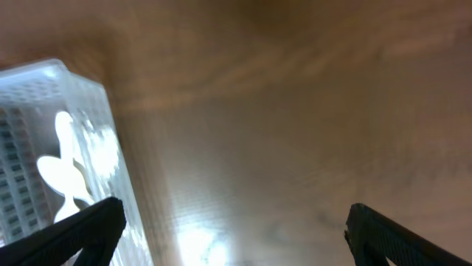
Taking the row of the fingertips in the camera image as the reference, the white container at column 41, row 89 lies above it.
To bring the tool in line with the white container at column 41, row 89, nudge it left.
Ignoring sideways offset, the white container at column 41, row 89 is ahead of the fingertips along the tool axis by 7 in.
